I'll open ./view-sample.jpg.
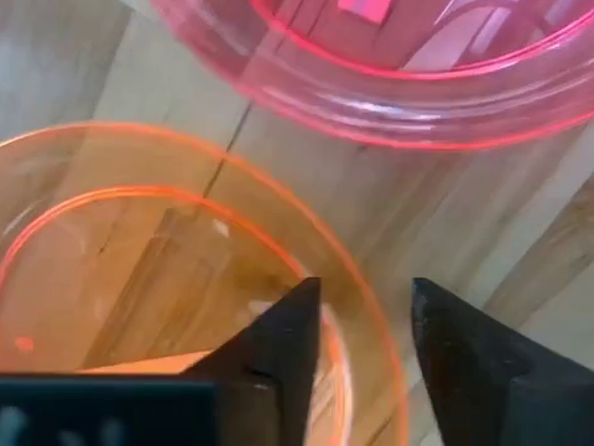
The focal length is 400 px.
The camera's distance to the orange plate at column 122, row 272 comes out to 13.2 cm.
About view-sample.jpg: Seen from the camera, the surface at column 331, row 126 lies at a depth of 11.0 cm.
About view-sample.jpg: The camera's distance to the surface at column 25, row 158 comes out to 13.1 cm.
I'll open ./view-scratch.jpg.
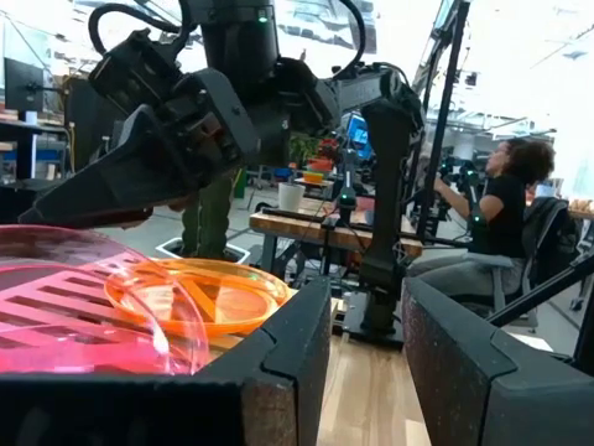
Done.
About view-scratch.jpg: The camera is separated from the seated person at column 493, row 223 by 192.4 cm.
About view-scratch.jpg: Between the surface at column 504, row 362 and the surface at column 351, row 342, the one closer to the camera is the surface at column 504, row 362.
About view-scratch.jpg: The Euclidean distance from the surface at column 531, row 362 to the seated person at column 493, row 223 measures 209.5 cm.
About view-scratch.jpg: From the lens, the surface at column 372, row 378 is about 59.3 cm away.
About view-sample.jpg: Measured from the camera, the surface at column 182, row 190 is 12.2 cm away.
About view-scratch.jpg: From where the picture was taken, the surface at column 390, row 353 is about 67.6 cm away.
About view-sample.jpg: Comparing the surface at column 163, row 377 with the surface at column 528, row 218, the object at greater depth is the surface at column 528, row 218.
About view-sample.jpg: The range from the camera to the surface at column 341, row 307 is 11.9 cm.
